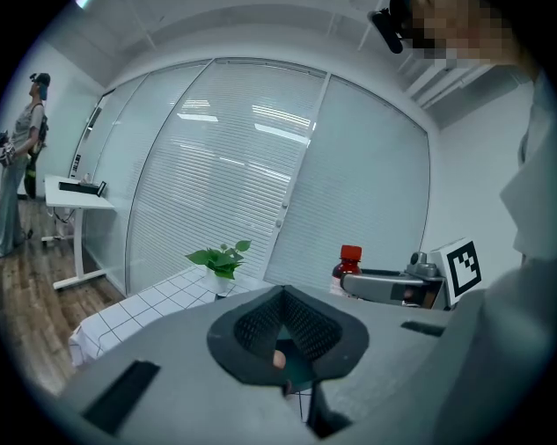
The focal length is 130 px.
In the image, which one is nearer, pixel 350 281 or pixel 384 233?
pixel 350 281

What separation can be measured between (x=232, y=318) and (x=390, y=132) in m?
1.346

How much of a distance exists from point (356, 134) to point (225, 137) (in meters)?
0.868

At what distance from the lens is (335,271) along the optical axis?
0.170 m

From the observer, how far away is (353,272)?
15.8 cm

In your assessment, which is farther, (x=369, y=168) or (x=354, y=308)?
(x=369, y=168)

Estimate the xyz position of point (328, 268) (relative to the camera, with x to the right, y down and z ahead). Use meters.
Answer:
(0.293, 0.272, 0.727)

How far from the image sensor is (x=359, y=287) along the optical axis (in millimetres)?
134

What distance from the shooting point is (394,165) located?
28.57 inches

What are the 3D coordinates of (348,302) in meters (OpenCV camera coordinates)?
(0.046, 0.054, 0.075)

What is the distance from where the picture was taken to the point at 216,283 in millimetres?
437

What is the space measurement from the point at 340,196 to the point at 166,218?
1099mm

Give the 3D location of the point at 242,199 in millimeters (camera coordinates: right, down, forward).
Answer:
(-202, -131, 724)

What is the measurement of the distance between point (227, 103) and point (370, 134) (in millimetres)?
1050

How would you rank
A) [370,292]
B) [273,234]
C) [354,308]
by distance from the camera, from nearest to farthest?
[354,308], [370,292], [273,234]

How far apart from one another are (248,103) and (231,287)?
1129mm

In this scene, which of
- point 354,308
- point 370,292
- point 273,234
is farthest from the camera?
point 273,234

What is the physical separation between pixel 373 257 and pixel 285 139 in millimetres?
921

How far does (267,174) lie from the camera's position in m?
0.724

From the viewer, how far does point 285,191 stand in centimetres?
72.1

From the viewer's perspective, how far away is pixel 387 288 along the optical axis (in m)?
0.113

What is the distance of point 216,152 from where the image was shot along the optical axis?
72.6cm

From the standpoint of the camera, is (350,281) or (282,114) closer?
(350,281)
